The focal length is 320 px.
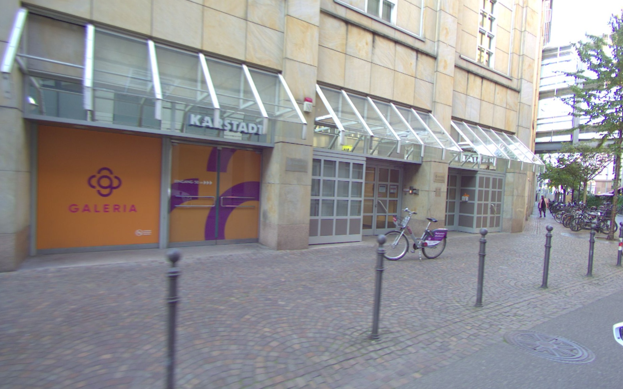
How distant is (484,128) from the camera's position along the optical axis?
12.0m

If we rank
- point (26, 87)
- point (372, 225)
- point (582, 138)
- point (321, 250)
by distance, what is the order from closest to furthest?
1. point (26, 87)
2. point (321, 250)
3. point (372, 225)
4. point (582, 138)

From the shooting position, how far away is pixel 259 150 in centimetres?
808

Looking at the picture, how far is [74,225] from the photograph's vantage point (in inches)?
242

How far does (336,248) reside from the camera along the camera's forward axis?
26.2 feet

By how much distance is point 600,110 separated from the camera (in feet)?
41.0

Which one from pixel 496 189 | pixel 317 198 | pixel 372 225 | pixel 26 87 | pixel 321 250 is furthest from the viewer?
pixel 496 189

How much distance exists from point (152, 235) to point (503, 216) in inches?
506

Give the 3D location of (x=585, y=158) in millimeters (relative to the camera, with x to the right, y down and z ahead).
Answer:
(17476, -2188, 20495)

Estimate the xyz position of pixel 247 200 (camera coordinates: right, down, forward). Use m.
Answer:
(-1.57, 0.15, 8.01)

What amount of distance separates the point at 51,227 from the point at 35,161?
1.16 metres

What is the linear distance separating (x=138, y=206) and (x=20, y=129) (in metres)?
2.19

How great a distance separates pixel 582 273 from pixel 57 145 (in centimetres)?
1064

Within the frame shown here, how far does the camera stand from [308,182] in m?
8.22

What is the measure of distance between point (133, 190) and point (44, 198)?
140cm

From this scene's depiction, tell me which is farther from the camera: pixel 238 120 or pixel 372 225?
pixel 372 225

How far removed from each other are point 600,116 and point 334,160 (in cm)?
1250

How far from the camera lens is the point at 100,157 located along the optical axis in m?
6.30

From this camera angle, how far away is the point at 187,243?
724 centimetres

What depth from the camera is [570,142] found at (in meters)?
20.3

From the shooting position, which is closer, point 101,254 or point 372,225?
point 101,254

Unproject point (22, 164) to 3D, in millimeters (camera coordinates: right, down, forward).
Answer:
(-4834, -478, 5476)

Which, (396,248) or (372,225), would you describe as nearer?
(396,248)
